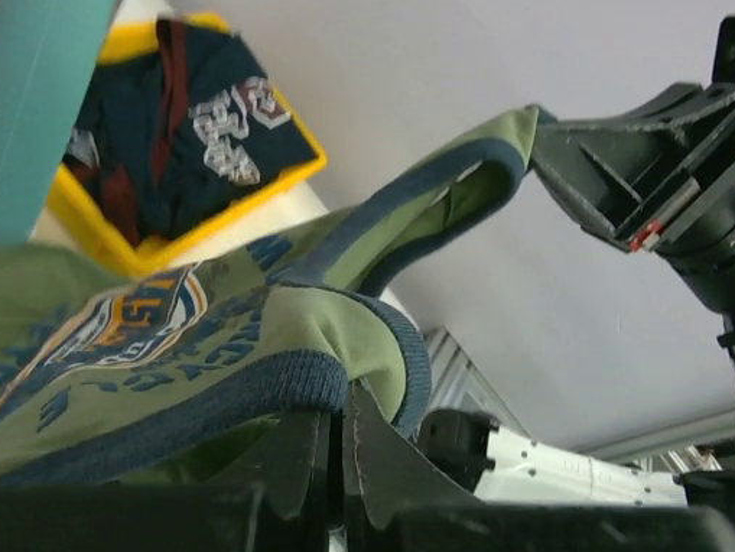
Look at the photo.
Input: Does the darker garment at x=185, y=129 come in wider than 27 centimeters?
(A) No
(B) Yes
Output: A
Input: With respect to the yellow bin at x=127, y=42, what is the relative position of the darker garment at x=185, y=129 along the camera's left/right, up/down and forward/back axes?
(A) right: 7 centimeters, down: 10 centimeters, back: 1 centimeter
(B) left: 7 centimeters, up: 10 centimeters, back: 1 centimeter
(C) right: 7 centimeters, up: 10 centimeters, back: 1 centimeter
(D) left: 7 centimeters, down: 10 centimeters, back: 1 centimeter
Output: A
